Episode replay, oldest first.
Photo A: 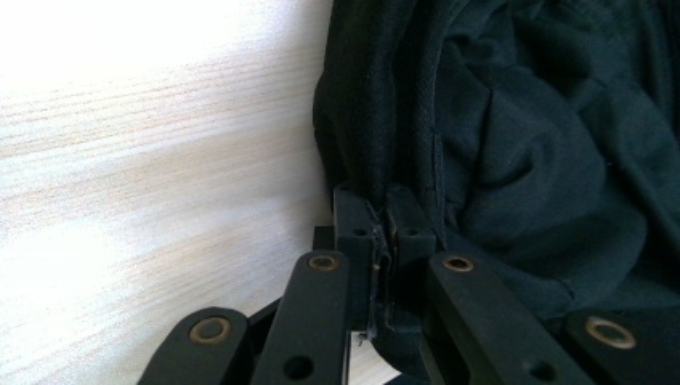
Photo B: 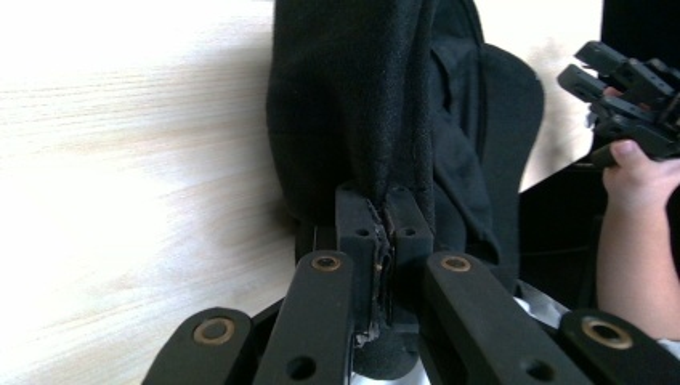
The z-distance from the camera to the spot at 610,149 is 37 centimetres.
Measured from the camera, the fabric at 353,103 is 10 centimetres away.
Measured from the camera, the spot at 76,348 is 15 centimetres away.
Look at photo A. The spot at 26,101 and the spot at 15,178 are 2 centimetres apart.
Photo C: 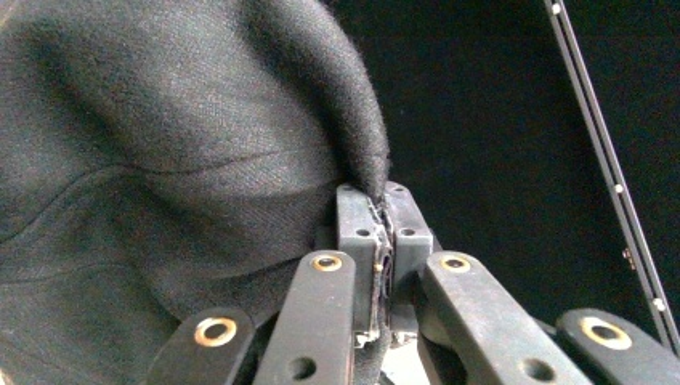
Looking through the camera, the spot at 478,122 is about 119 centimetres away.
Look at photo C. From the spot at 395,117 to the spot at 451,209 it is 40 centimetres.
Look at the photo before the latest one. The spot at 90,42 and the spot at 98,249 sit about 9 centimetres from each other.
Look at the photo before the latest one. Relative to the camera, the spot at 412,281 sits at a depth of 8 centimetres.
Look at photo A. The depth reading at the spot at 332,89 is 11 centimetres.
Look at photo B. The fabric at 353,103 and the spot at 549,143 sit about 43 centimetres from each other.
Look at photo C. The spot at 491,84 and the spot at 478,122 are 13 centimetres apart.
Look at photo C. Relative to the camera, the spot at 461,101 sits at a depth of 120 centimetres.
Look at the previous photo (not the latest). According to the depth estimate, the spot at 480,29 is 31 centimetres from the camera.
